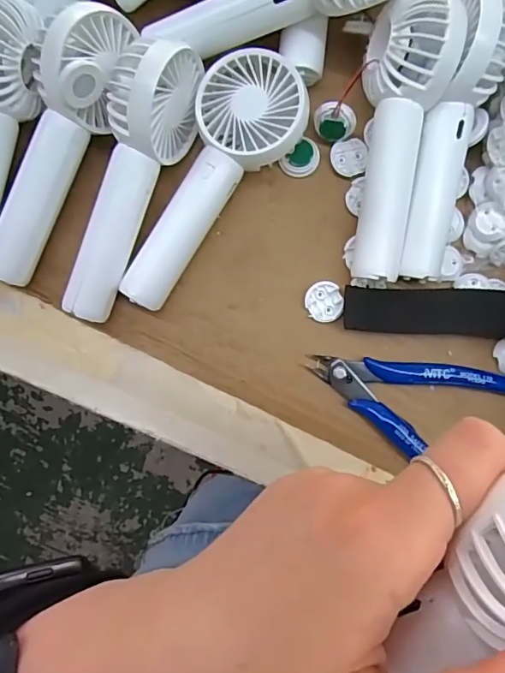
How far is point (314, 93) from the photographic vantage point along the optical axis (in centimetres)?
29.2

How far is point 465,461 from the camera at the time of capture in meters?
0.122

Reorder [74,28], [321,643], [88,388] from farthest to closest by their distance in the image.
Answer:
1. [88,388]
2. [74,28]
3. [321,643]

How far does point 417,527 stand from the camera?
0.115m

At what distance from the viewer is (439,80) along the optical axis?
24.3cm

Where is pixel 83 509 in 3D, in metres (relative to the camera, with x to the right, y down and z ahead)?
(-0.327, 0.334, 0.981)

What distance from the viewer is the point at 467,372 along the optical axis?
0.903 ft

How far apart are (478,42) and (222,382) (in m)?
0.210

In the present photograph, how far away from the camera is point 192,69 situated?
25.8 centimetres

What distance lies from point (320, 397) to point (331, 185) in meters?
0.121

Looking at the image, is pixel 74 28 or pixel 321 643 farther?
pixel 74 28

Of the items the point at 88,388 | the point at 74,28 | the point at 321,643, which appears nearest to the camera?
the point at 321,643

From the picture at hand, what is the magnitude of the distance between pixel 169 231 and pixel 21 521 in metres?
0.912

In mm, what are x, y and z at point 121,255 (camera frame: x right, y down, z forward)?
(-69, -42, 266)

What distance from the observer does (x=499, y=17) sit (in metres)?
0.234

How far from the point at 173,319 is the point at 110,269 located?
0.044 meters

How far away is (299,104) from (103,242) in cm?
12.2

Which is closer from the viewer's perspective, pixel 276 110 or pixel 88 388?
pixel 276 110

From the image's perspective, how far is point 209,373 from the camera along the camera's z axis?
0.285m

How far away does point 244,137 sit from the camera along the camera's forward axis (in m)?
0.257

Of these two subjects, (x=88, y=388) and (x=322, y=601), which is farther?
(x=88, y=388)

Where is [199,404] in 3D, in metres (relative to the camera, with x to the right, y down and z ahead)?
(-0.029, 0.038, 0.284)

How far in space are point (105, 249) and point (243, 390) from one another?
4.18 inches
